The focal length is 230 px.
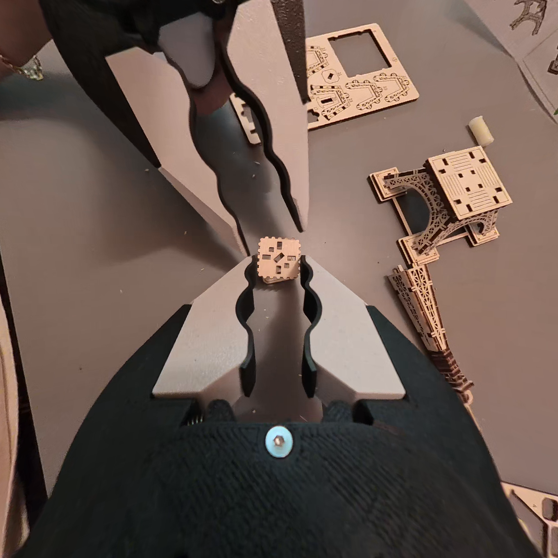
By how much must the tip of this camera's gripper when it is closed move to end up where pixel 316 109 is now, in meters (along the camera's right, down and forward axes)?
(0.032, -0.131, 0.048)

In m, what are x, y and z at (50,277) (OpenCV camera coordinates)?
(-0.152, -0.001, 0.156)

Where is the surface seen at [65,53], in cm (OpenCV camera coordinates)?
(-8.1, -8.6, 8.9)

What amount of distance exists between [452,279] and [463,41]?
0.251 m

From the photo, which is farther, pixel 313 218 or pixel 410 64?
pixel 410 64

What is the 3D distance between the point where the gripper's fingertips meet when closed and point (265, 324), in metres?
0.048

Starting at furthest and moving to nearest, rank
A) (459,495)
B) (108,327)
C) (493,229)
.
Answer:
(493,229)
(108,327)
(459,495)

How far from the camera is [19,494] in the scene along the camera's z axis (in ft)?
0.513

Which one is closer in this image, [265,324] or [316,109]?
[265,324]

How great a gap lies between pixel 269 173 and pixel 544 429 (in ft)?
0.907

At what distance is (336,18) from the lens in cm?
22.7

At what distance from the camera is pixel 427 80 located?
0.222 metres

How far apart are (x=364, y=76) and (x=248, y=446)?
28.6 cm

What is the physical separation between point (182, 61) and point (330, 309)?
14.3 cm

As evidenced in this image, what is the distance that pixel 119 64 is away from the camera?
9.3cm

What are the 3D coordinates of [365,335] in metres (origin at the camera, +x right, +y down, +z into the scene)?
(0.029, 0.019, 0.080)

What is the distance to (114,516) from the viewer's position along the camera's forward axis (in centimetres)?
4.0

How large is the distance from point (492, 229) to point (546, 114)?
0.157 m

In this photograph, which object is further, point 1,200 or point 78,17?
point 1,200

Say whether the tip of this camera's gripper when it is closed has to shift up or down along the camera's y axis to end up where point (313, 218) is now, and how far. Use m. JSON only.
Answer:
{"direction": "up", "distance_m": 0.033}

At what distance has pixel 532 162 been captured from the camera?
215mm

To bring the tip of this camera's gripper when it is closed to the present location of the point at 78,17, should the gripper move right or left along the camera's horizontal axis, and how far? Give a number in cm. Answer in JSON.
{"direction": "left", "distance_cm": 7.3}

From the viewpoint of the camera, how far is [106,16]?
0.087 m

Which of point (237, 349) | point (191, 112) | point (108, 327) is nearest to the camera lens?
point (237, 349)

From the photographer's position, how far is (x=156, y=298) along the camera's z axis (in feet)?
0.526

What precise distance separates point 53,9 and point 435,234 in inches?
8.65

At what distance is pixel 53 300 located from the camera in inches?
6.04
